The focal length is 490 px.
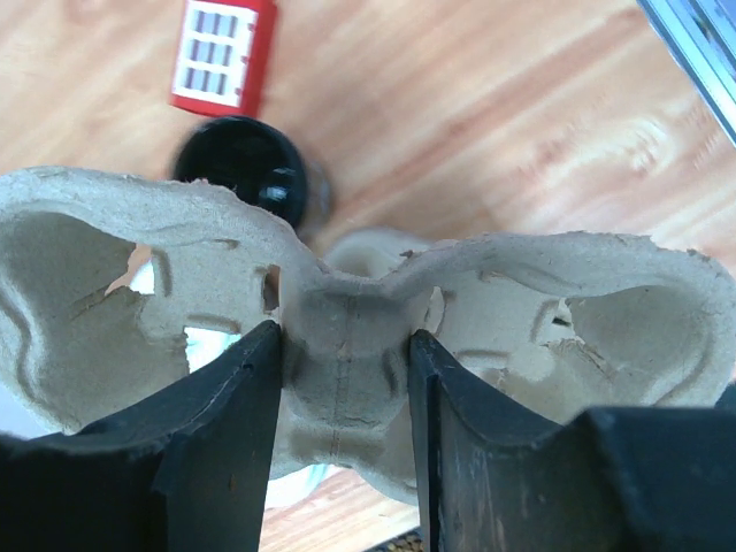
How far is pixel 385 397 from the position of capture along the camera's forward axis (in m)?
0.137

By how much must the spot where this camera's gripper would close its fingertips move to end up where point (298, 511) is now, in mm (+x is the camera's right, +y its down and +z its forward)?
(-55, 192, 287)

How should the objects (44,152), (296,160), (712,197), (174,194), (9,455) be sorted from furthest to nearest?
(44,152), (712,197), (296,160), (174,194), (9,455)

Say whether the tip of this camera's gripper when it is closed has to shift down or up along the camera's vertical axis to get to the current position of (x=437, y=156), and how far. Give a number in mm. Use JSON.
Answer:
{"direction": "up", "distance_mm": 109}

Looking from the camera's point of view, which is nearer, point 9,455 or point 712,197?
point 9,455

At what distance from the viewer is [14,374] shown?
0.464 feet

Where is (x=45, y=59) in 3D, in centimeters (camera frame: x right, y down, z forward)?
(-30.6, -20.6, 45.9)

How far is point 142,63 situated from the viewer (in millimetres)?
436

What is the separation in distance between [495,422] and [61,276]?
130 mm

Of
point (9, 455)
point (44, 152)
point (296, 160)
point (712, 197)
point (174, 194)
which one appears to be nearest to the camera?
point (9, 455)

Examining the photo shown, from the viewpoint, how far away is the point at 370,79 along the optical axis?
1.273ft

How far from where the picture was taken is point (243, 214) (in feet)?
0.388

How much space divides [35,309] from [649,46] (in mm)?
391

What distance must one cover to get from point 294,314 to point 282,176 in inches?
10.83

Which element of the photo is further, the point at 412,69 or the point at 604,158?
the point at 412,69

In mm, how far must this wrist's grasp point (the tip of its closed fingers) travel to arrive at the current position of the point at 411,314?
28

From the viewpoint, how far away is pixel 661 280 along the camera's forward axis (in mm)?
122

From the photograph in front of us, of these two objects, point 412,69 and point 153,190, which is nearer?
point 153,190

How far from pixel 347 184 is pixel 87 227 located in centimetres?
27.3

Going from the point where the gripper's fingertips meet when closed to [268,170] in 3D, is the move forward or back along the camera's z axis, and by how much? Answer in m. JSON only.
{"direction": "forward", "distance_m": 0.228}

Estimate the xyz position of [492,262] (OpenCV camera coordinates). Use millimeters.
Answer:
(31, -3, 124)

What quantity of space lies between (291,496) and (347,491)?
51 mm

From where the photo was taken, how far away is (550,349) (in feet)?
0.509

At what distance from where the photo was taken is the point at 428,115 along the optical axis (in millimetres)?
380

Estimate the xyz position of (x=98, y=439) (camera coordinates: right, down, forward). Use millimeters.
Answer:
(-34, 21, 62)

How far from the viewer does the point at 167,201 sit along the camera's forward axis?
0.385 ft

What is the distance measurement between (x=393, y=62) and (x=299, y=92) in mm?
80
